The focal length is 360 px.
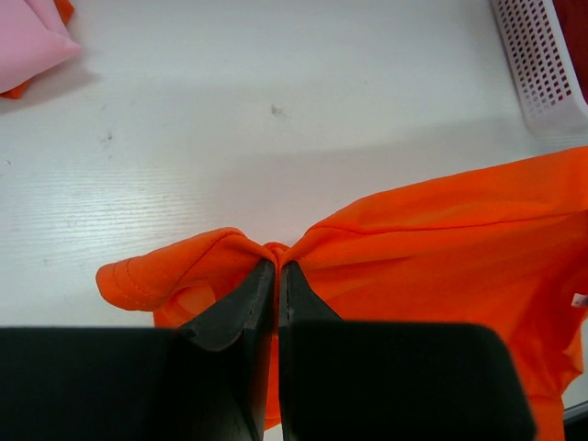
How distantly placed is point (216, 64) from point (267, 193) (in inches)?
6.74

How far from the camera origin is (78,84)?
384mm

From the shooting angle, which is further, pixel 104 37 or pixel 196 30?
pixel 196 30

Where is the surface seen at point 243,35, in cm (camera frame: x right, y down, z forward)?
(-5.9, -24.2, 45.3)

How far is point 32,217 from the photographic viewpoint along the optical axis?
0.347m

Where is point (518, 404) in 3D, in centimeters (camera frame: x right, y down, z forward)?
(1.9, 1.5, 3.0)

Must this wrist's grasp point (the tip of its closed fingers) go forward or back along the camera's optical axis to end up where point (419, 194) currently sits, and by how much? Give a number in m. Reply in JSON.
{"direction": "forward", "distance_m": 0.085}

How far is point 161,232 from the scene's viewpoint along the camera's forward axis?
0.377m

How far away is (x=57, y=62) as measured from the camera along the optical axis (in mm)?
348

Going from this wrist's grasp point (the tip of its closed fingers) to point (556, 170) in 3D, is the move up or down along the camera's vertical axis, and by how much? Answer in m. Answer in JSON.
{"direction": "up", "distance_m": 0.056}

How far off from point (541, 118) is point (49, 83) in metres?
0.646

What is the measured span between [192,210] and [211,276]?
0.250 m

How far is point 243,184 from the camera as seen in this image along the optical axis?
413 millimetres

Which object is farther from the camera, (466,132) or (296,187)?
(466,132)

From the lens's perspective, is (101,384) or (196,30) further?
(196,30)

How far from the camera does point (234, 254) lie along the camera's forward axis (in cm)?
14.8

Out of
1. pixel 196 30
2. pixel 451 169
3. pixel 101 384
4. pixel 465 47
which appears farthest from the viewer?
pixel 465 47

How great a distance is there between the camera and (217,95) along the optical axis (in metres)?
0.426

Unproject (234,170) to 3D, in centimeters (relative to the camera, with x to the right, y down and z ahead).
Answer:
(-6.4, -6.4, 41.3)

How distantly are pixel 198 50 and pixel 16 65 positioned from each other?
0.188 meters

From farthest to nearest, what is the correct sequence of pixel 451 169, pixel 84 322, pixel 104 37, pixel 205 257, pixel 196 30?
1. pixel 451 169
2. pixel 196 30
3. pixel 104 37
4. pixel 84 322
5. pixel 205 257

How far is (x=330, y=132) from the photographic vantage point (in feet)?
1.504

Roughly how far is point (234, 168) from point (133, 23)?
209mm

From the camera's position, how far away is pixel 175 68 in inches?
16.49

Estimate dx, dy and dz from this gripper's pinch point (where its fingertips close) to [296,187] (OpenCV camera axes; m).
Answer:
(0.013, -0.063, 0.280)

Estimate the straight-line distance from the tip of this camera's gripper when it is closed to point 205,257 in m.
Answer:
0.030

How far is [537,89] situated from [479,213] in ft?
1.375
